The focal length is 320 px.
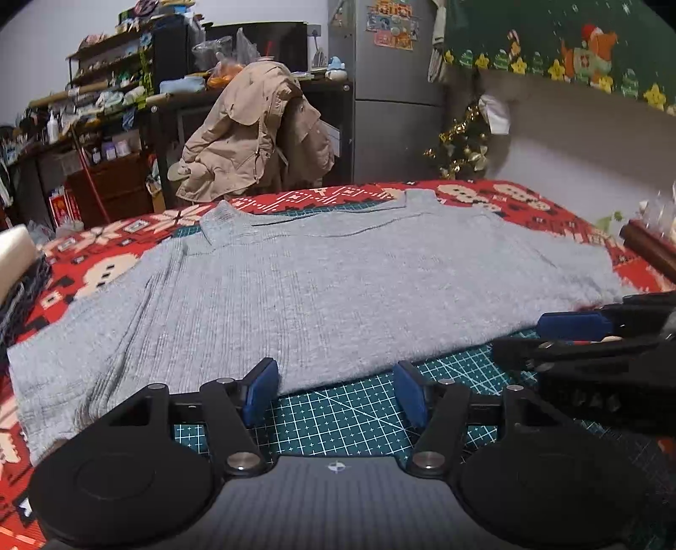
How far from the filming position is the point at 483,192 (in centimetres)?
46.9

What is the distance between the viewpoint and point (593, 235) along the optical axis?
0.35m

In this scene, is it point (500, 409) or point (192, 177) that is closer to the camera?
point (500, 409)

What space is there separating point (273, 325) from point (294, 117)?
0.93 meters

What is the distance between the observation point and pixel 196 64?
114.7 cm

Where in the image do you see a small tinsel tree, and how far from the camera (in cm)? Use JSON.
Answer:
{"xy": [465, 144], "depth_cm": 126.4}

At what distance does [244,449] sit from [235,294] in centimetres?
17.0

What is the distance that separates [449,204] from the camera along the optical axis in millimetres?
408

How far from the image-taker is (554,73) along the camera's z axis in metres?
0.64

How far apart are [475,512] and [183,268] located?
269 millimetres

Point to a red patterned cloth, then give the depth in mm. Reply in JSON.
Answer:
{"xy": [110, 262], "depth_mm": 283}

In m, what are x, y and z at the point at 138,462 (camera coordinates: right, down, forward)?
(-0.043, 0.036, 0.051)

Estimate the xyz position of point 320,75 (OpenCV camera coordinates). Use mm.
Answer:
(-87, -1102, 1291)

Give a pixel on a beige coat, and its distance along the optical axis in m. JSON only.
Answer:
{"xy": [249, 136], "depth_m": 0.867}

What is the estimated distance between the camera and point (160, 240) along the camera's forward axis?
321mm

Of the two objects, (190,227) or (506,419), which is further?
(190,227)

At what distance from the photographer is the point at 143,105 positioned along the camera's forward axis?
1.13m

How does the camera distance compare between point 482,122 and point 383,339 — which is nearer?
point 383,339

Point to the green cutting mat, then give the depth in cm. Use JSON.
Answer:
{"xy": [351, 419], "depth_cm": 14.8}

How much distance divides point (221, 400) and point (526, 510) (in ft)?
0.28

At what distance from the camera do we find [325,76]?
4.219 ft
